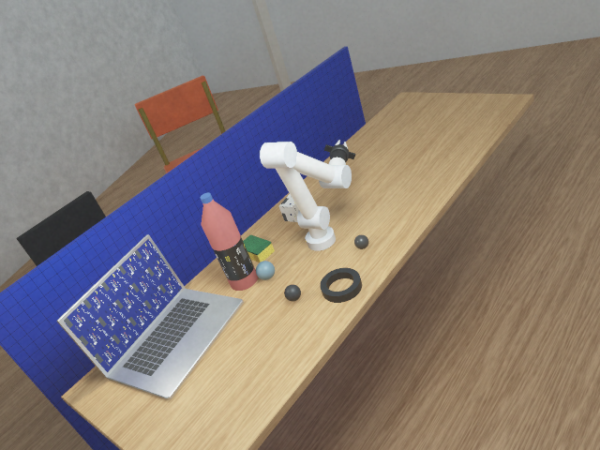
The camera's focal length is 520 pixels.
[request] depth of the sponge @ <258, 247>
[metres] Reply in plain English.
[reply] Relative to the camera, the sponge @ <258, 247> sits at a depth of 1.62 m.
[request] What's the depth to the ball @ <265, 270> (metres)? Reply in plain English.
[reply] In this image, the depth of the ball @ <265, 270> is roughly 1.51 m.
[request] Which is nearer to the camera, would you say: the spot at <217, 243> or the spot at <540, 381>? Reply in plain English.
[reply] Comparing the spot at <217, 243> and the spot at <540, 381>, the smaller distance from the camera belongs to the spot at <217, 243>.
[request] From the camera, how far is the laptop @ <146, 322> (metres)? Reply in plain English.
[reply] In camera coordinates, the laptop @ <146, 322> has a depth of 1.49 m.
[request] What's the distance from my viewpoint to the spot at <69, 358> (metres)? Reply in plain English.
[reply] The spot at <69, 358> has a depth from the camera of 1.66 m.
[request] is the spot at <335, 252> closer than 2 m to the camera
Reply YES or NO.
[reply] YES
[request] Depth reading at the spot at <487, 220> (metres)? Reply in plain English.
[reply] The distance between the lens and the spot at <487, 220> is 2.56 m.
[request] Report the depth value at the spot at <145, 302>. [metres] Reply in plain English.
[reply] The photo places the spot at <145, 302> at a depth of 1.49 m.
